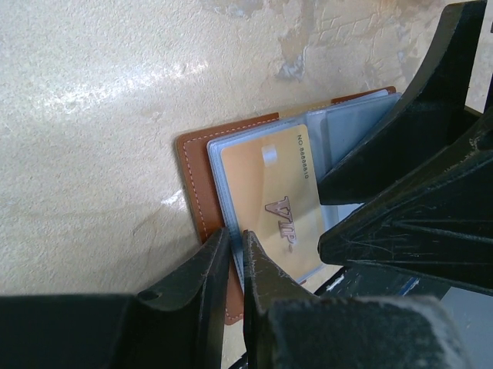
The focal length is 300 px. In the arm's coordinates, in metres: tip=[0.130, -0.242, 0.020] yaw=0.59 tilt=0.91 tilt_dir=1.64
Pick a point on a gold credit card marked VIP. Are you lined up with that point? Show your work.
Gold credit card marked VIP: pixel (277, 204)
Going straight down, the gripper lands at: (234, 236)
Error right in the image ≈ 0.025 m
Error up in the image ≈ 0.014 m
Image right, in the arm's axes = (cos(yaw), sin(yaw)) = (cos(0.59), sin(0.59)) = (0.831, 0.556)
Image up, in the arm's axes = (-sin(yaw), cos(yaw)) = (-0.556, 0.831)
Move = error right * image right + error up * image up = 0.025 * (0.831, 0.556) + 0.014 * (-0.556, 0.831) = (0.013, 0.026) m
Target = tip + move = (0.130, -0.242) + (0.013, 0.026) = (0.143, -0.216) m
Length of the move = sqrt(0.013^2 + 0.026^2) = 0.029 m
Lined up (within 0.02 m)? 0.029 >= 0.02, so no
